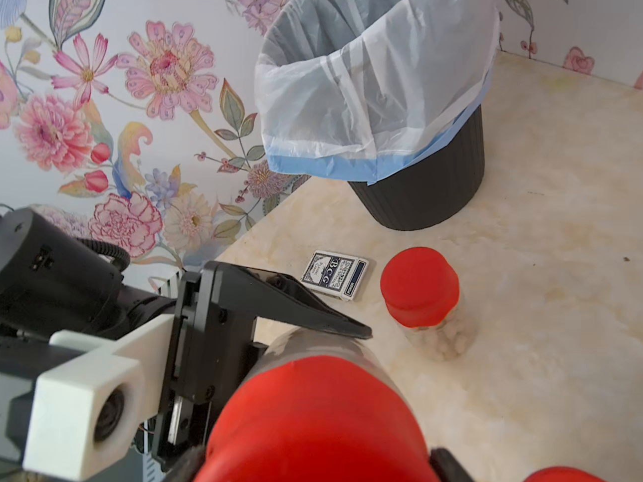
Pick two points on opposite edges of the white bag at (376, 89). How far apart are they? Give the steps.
Actual size ≈ 23.3 cm
Edges: (255, 89), (487, 89)
Apparent size = 487 - 255 = 232 px
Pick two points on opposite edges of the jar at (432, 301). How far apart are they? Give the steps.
Actual size ≈ 6.4 cm
Edges: (400, 325), (459, 282)
Apparent size = √((459 - 400)² + (325 - 282)²) = 73 px
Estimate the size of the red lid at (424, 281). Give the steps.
Actual size ≈ 6.8 cm
Edges: (391, 315), (446, 260)
Apparent size = √((446 - 391)² + (315 - 260)²) = 78 px
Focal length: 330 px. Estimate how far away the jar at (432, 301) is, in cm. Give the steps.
Distance = focal length · actual size / apparent size = 330 · 6.4 / 73 = 28.9 cm
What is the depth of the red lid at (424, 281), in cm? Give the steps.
Distance = focal length · actual size / apparent size = 330 · 6.8 / 78 = 28.8 cm
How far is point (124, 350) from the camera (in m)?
0.14
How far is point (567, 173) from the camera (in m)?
0.42
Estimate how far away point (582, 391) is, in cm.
31.4
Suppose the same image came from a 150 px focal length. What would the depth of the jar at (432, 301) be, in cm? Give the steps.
Distance = focal length · actual size / apparent size = 150 · 6.4 / 73 = 13.2 cm
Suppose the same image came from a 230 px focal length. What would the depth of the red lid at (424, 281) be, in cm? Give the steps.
Distance = focal length · actual size / apparent size = 230 · 6.8 / 78 = 20.1 cm
